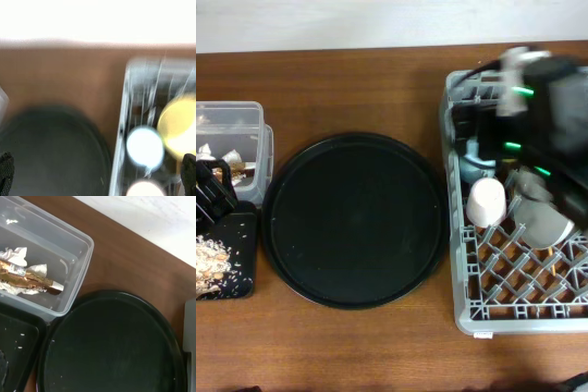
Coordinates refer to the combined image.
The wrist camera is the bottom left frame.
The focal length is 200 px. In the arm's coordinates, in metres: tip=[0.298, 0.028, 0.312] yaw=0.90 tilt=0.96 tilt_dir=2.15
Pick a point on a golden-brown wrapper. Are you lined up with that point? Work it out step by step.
Golden-brown wrapper: at (19, 277)
Going straight down, the gripper lands at: (31, 374)
Error right in the picture ≈ -0.052 m
Error up in the picture ≈ 0.170 m
Picture right, in the arm's axes = (cos(yaw), sin(yaw)) = (cos(0.90), sin(0.90)) = (0.622, 0.783)
Picture up, in the arm's axes = (-sin(yaw), cos(yaw)) = (-0.783, 0.622)
Move = error right · picture right + error up · picture up = -0.052 · (0.622, 0.783) + 0.170 · (-0.783, 0.622) = (-0.165, 0.065) m
New position = tip + move = (0.298, 0.028) + (-0.165, 0.065) = (0.133, 0.093) m
Distance to move = √((-0.165)² + 0.065²) = 0.177 m
Lined up (within 0.02 m)? 0.177 ≥ 0.02, so no
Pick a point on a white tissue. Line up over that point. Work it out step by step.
White tissue: at (15, 256)
Going straight down, the gripper lands at: (31, 374)
Error right in the picture ≈ -0.066 m
Error up in the picture ≈ 0.209 m
Picture right, in the arm's axes = (cos(yaw), sin(yaw)) = (cos(0.90), sin(0.90)) = (0.622, 0.783)
Picture up, in the arm's axes = (-sin(yaw), cos(yaw)) = (-0.783, 0.622)
Move = error right · picture right + error up · picture up = -0.066 · (0.622, 0.783) + 0.209 · (-0.783, 0.622) = (-0.205, 0.078) m
New position = tip + move = (0.298, 0.028) + (-0.205, 0.078) = (0.093, 0.106) m
Distance to move = √((-0.205)² + 0.078²) = 0.219 m
Lined up already (within 0.02 m)? 0.219 ≥ 0.02, so no
